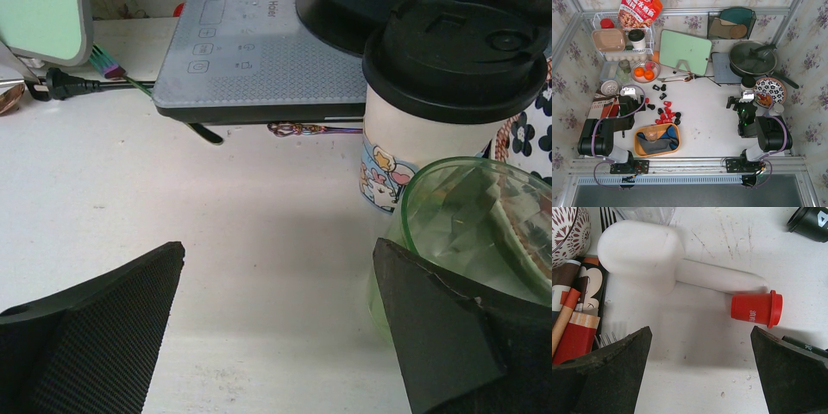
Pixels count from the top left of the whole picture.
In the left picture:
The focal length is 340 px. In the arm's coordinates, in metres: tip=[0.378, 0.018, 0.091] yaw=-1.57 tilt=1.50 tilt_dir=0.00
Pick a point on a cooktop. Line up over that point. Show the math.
Cooktop: pixel (276, 59)
Spot straight below the gripper: (279, 313)
Error right in the picture ≈ 0.002 m
Error up in the picture ≈ 0.195 m
Picture right, in the arm's axes = (cos(yaw), sin(yaw)) = (cos(-1.57), sin(-1.57)) = (0.001, -1.000)
Picture up, in the arm's axes = (-sin(yaw), cos(yaw)) = (1.000, 0.001)
Move = error right * picture right + error up * picture up = 0.002 * (0.001, -1.000) + 0.195 * (1.000, 0.001) = (0.195, -0.002) m
New position = tip + move = (0.378, 0.018) + (0.195, -0.002) = (0.573, 0.016) m
Length of the move = sqrt(0.195^2 + (-0.002)^2) = 0.195 m
Lined up before the move (within 0.02 m)? 0.195 >= 0.02, so no
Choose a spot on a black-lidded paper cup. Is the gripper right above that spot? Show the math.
Black-lidded paper cup: pixel (440, 112)
Spot straight below the gripper: (279, 313)
Error right in the picture ≈ 0.083 m
Error up in the picture ≈ 0.055 m
Picture right, in the arm's axes = (cos(yaw), sin(yaw)) = (cos(-1.57), sin(-1.57)) = (0.001, -1.000)
Picture up, in the arm's axes = (-sin(yaw), cos(yaw)) = (1.000, 0.001)
Move = error right * picture right + error up * picture up = 0.083 * (0.001, -1.000) + 0.055 * (1.000, 0.001) = (0.055, -0.083) m
New position = tip + move = (0.378, 0.018) + (0.055, -0.083) = (0.433, -0.065) m
Length of the move = sqrt(0.055^2 + (-0.083)^2) = 0.100 m
Lined up (within 0.02 m)? 0.100 >= 0.02, so no
